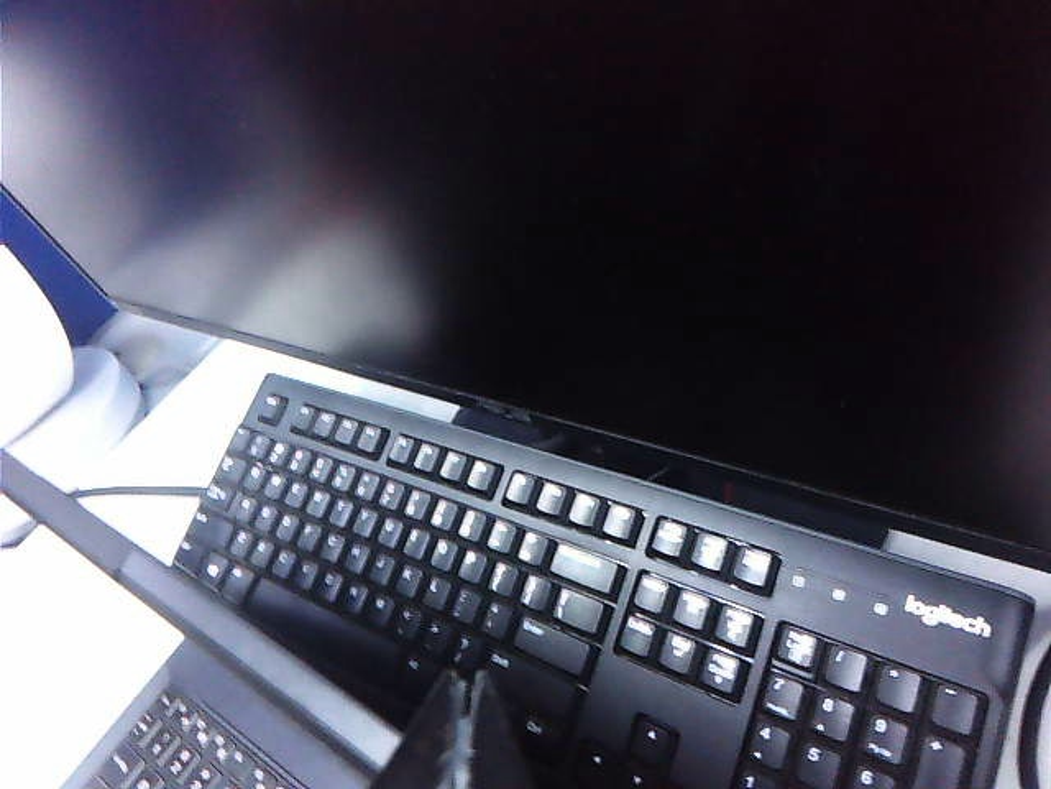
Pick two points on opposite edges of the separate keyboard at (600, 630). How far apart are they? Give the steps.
Actual size ≈ 44.6 cm
Opposite edges: (198, 510), (999, 749)
Size in the image = sqrt((999 - 198)^2 + (749 - 510)^2) = 836 px
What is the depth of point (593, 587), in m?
0.351
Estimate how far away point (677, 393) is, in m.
0.243
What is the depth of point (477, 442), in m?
0.413
